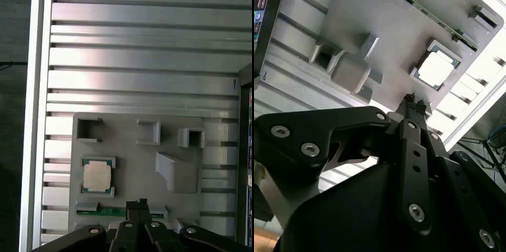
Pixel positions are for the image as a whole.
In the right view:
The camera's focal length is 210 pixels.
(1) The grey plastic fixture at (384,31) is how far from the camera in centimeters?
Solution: 30
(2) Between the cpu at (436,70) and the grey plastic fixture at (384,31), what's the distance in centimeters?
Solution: 9
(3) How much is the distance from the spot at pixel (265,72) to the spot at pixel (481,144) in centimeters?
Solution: 128
